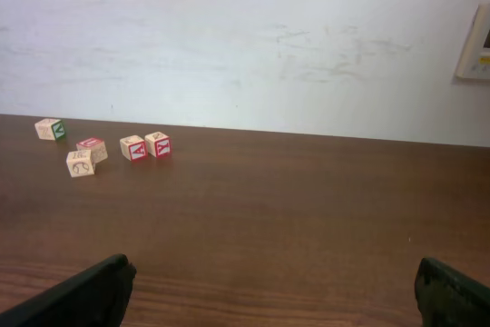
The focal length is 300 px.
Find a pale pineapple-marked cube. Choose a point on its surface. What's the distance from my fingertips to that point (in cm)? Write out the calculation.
Where the fingertips would meet: pixel (271, 270), depth ≈ 9.5 cm
Pale pineapple-marked cube: pixel (80, 163), depth ≈ 43.1 cm
Ahead = object depth - fingertip depth = 43.1 - 9.5 = 33.6 cm
Right of the fingertips ≈ -28.3 cm
Down from the fingertips ≈ -3.3 cm
Total distance = √(ahead² + right² + down²) = √(33.6² + (-28.3)² + (-3.3)²) = 44.1 cm
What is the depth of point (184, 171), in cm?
47.1
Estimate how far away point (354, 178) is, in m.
0.480
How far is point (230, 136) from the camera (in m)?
0.597
